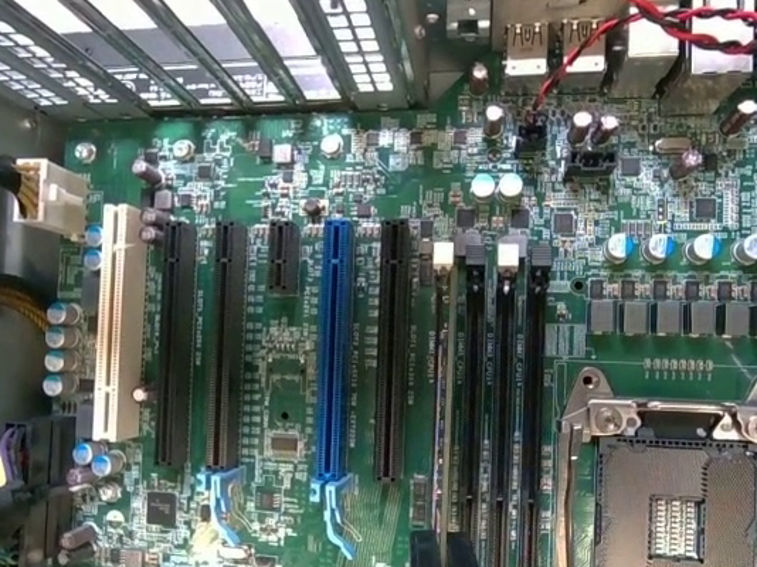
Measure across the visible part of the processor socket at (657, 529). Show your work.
Physical size ≈ 4.9 cm
Edge pixels: (597, 526), (754, 534)
Size in pixels = √((754 - 597)² + (534 - 526)²) = 157 px
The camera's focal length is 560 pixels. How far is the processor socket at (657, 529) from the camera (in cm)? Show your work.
Depth = focal length × physical size / size in pixels = 560 × 4.9 / 157 = 17.5 cm
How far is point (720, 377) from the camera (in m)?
0.18
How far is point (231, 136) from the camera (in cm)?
21.1
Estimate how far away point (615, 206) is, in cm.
19.0
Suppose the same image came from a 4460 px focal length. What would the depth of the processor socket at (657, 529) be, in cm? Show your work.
Depth = focal length × physical size / size in pixels = 4460 × 4.9 / 157 = 139.2 cm
